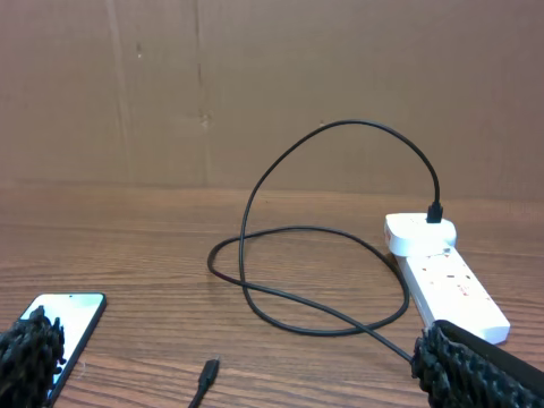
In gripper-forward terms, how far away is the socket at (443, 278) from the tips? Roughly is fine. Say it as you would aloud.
Twenty-two centimetres
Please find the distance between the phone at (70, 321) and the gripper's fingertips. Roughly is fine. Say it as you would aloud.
Thirty-one centimetres
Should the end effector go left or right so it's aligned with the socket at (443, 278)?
Right
